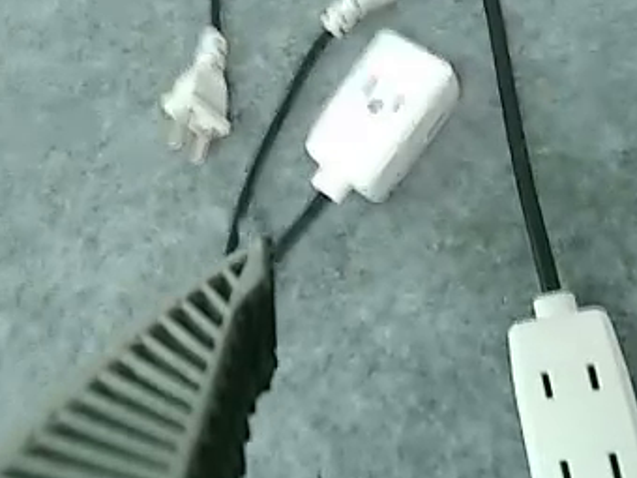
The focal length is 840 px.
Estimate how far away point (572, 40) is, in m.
0.29
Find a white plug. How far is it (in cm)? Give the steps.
Position in the image: (398, 94)
Edge pixels: (327, 195), (428, 53)
Apparent size = √((428 − 327)² + (195 − 53)²) = 174 px
Real size ≈ 5.7 cm
Distance = focal length × real size / apparent size = 840 × 5.7 / 174 = 27.5 cm
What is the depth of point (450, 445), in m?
0.24
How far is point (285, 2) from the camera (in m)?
0.33
